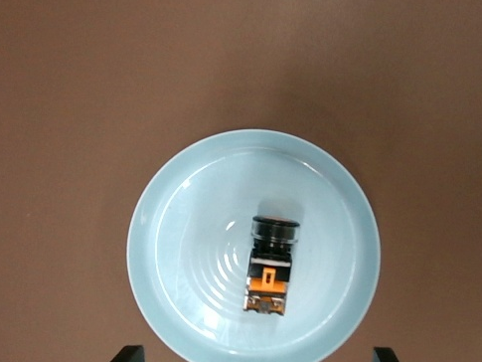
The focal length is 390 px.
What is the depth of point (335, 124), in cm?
29.4
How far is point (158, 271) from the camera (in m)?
0.293
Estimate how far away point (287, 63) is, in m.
0.288
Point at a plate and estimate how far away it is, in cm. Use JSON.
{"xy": [176, 278], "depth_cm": 29.5}
